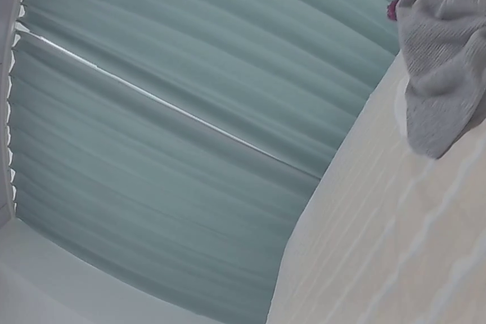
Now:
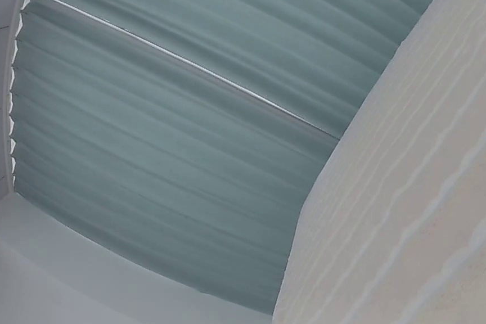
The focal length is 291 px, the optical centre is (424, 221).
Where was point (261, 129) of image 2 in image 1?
[245, 168]
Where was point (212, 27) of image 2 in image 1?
[193, 72]
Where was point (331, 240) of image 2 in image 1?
[290, 320]
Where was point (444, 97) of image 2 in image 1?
[357, 236]
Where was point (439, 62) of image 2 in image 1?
[369, 175]
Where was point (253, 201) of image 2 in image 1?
[241, 233]
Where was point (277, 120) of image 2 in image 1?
[259, 160]
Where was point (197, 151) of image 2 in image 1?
[187, 187]
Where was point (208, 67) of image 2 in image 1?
[191, 110]
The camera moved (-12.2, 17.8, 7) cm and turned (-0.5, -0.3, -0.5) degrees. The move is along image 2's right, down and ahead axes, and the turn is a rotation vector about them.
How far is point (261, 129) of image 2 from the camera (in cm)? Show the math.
Same point in image 1: (245, 168)
Lens distortion: too large to triangulate
Depth ≈ 141.0 cm
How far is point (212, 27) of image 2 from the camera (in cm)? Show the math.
Same point in image 1: (193, 72)
Lens distortion: too large to triangulate
Depth ≈ 105.9 cm
